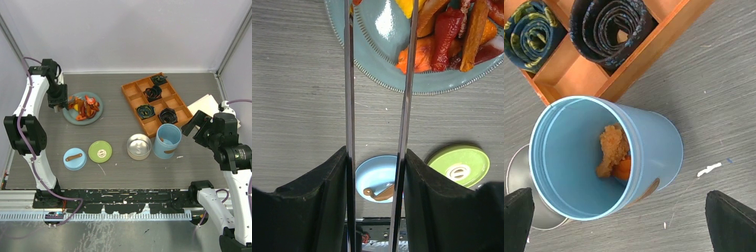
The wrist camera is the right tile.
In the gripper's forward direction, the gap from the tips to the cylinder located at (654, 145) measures 10 centimetres.
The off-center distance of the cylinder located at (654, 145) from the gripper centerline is 3 centimetres right.
